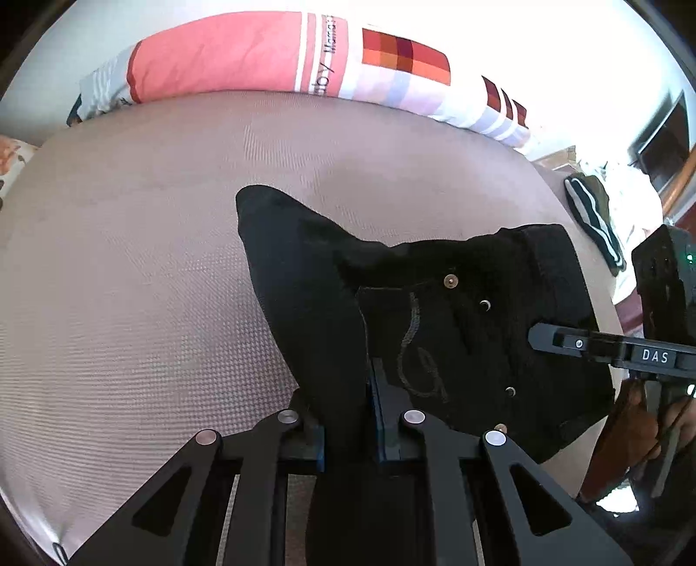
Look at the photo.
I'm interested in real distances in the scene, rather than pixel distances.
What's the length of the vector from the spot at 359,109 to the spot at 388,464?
Around 47.2 cm.
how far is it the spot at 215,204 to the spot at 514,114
Around 65.0 cm.
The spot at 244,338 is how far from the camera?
Around 17.1 cm.
